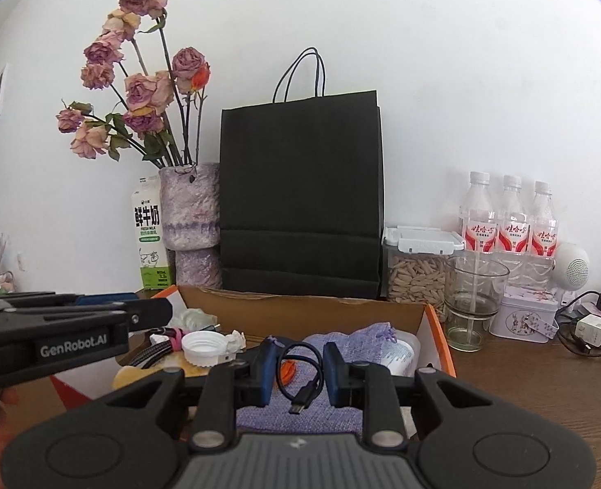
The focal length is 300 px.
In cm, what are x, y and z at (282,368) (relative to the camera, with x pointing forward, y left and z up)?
(21.7, 1.4, -9.3)

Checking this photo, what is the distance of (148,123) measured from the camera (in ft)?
1.311

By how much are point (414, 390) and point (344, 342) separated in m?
0.186

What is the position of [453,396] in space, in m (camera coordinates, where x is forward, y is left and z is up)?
(0.070, -0.043, -0.042)

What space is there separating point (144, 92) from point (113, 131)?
17.6 cm

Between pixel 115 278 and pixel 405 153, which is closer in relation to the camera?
pixel 405 153

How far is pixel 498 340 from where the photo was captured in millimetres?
345

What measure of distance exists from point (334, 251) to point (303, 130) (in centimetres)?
18.0

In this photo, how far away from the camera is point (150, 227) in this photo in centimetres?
55.1

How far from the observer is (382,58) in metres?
0.446

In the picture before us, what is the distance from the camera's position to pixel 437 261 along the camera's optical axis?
38.5 centimetres

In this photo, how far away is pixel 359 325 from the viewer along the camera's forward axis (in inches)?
13.29

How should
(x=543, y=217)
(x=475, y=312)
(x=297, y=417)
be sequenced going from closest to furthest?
(x=297, y=417), (x=475, y=312), (x=543, y=217)

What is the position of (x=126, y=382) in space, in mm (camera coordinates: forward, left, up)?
(201, 143, -109)

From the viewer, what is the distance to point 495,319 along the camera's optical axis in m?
0.356

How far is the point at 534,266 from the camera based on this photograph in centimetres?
38.8

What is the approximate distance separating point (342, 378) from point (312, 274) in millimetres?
357

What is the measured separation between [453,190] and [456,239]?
10.5cm

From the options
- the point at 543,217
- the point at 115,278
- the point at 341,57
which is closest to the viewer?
the point at 543,217

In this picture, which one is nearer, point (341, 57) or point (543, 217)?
point (543, 217)

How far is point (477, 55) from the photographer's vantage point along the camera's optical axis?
0.390 metres

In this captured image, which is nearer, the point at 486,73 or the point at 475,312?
the point at 475,312

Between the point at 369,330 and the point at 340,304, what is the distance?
0.257 feet
